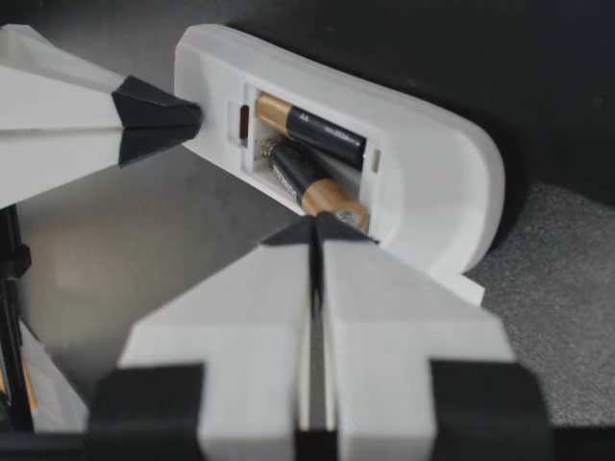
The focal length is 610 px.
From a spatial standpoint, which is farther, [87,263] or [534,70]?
[87,263]

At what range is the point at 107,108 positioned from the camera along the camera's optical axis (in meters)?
0.20

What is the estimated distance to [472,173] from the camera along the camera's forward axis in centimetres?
15.8

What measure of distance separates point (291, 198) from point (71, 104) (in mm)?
77

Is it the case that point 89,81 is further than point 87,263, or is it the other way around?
point 87,263

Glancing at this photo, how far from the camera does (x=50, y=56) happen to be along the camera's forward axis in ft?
0.69

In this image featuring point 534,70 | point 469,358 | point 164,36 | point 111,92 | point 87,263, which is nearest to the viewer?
point 469,358

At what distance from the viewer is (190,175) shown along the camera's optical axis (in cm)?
29.7

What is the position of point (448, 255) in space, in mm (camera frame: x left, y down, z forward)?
(-40, 5, 171)

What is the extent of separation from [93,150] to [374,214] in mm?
98

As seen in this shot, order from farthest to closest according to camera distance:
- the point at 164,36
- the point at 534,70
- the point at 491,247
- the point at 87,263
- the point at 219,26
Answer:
the point at 87,263 → the point at 164,36 → the point at 219,26 → the point at 491,247 → the point at 534,70

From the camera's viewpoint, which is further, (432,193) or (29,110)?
(29,110)

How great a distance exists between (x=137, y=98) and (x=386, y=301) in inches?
6.30

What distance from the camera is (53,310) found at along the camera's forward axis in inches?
21.59

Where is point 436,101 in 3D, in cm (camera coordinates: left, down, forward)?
(-3.8, -4.0, 17.7)

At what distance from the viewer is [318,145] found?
188 millimetres

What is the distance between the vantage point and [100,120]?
0.20 metres

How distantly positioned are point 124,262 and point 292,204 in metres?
0.22

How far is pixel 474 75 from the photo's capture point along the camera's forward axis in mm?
166

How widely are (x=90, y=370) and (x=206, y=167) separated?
295mm

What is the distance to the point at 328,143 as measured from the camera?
0.602ft

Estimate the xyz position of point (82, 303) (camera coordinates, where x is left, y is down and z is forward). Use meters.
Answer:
(0.173, 0.050, 0.477)

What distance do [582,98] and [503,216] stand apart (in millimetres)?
39
